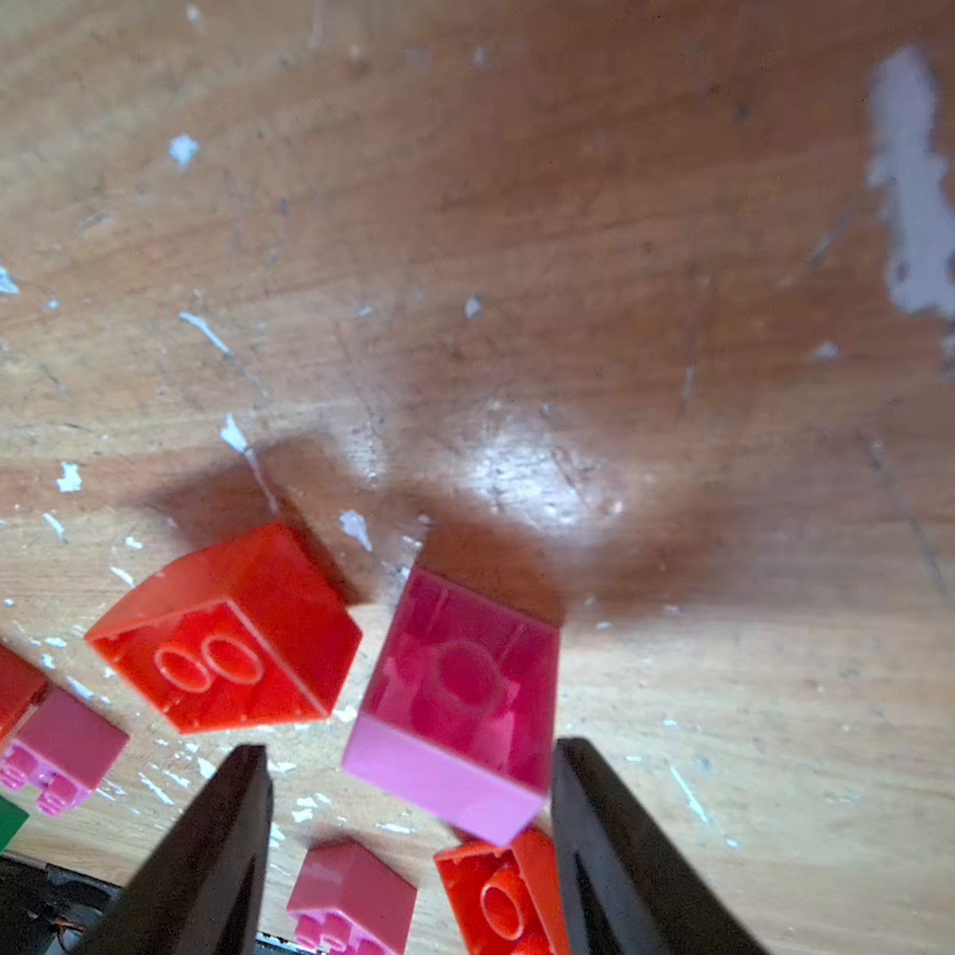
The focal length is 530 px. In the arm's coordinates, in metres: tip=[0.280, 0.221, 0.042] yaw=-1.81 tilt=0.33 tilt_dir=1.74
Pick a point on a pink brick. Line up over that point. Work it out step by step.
Pink brick: pixel (450, 741)
Going straight down, the gripper lands at: (414, 770)
Gap right in the image ≈ 0.006 m
Gap up in the image ≈ 0.015 m
Image right, in the arm's axes = (cos(yaw), sin(yaw)) = (cos(-1.81), sin(-1.81)) = (-0.237, -0.972)
Image up, in the arm's axes = (-sin(yaw), cos(yaw)) = (0.972, -0.237)
Move = gap right · image right + gap up · image up = 0.006 · (-0.237, -0.972) + 0.015 · (0.972, -0.237) = (0.013, -0.009) m
Target = tip + move = (0.280, 0.221) + (0.013, -0.009) = (0.293, 0.212) m
Distance to move = √(0.013² + (-0.009)²) = 0.016 m
Lined up to begin with (within 0.02 m)? 0.016 < 0.02, so yes
